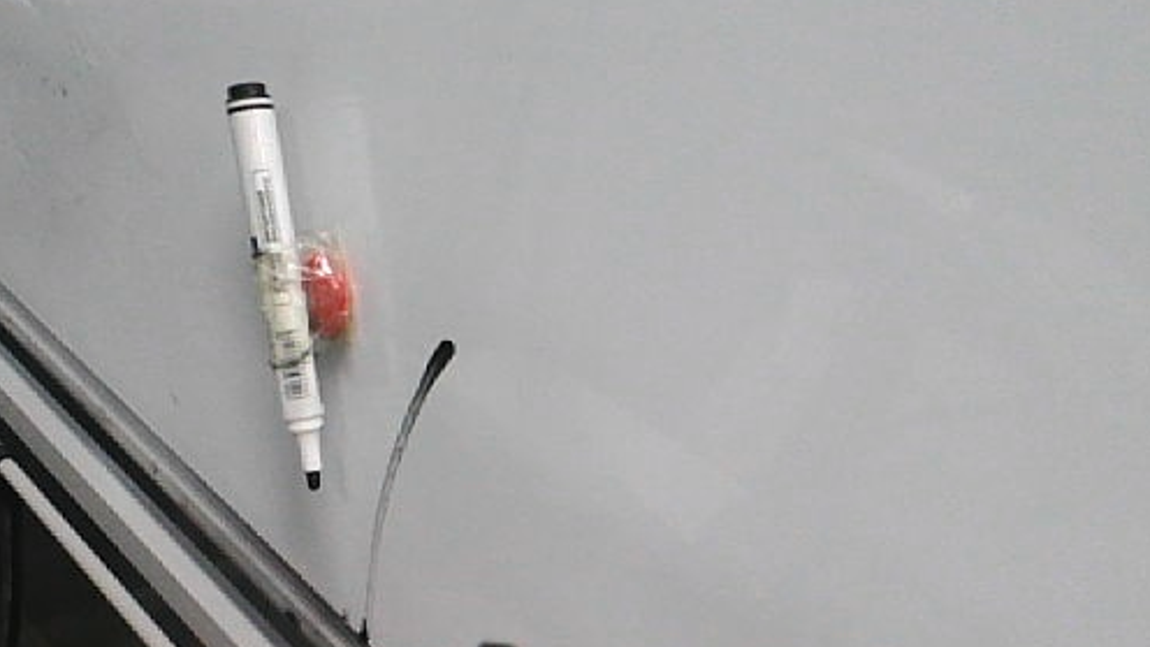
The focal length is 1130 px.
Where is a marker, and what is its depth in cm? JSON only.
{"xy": [251, 110], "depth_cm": 38.3}
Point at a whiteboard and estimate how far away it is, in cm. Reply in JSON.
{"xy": [791, 207], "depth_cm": 27.2}
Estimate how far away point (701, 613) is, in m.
0.315
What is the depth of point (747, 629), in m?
0.305
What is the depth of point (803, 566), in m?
0.290
